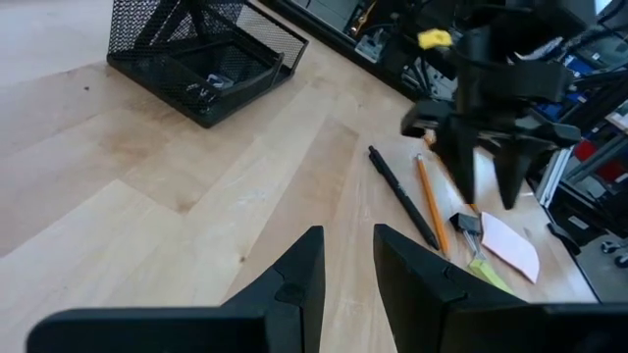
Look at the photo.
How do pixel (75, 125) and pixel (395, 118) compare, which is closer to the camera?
pixel (75, 125)
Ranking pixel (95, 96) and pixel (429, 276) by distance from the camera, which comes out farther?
pixel (95, 96)
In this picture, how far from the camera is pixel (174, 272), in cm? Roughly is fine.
17 centimeters
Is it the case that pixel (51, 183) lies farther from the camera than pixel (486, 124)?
no
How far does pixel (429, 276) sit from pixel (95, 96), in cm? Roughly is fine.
26 centimeters
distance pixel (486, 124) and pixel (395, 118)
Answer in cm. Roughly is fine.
19 centimeters
